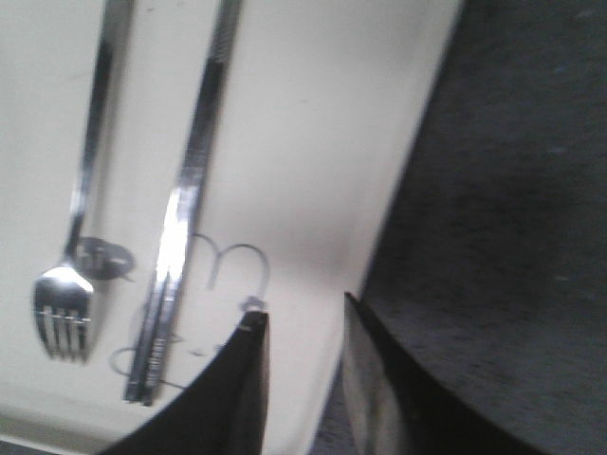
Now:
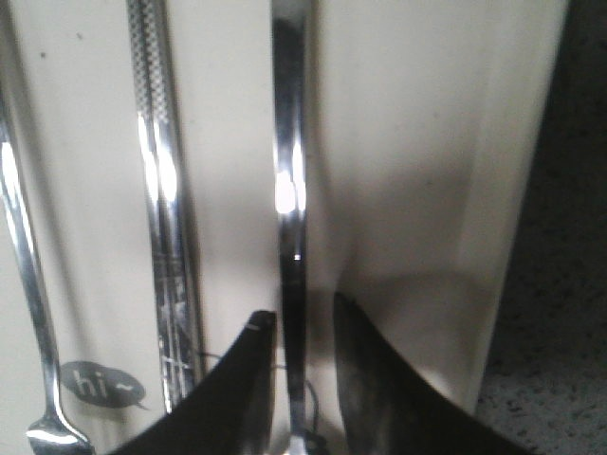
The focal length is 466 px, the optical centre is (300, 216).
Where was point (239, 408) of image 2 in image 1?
on the gripper
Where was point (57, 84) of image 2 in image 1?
[150, 29]
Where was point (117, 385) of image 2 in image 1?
[112, 259]
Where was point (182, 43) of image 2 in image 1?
[243, 24]
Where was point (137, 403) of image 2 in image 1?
[125, 275]
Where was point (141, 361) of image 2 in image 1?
[142, 240]
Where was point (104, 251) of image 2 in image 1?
[143, 148]
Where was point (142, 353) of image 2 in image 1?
[145, 232]
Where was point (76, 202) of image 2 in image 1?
[134, 109]
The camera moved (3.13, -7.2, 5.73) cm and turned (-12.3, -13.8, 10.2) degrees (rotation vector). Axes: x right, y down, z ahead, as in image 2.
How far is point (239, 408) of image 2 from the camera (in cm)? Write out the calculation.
Match in image 1: it moves with the camera, so can't triangulate
Estimated depth ≈ 7.7 cm
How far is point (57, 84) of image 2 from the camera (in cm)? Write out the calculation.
Match in image 1: (150, 29)
Lens distortion: small
With the camera's turn undone = (150, 29) rotated by (12.3, 13.8, -10.2) degrees = (216, -62)
Shift in x = 216 − 57 = 159 px
Pixels from centre = 216 − 300 = -84 px
Depth = (focal length × move right − pixels from centre × move ahead) ÷ shift = (466 × 3.13 − (-84) × 5.73) ÷ 159 = (1458.58 − (-481.32)) ÷ 159 = 1939.9 ÷ 159 = 12.2 cm
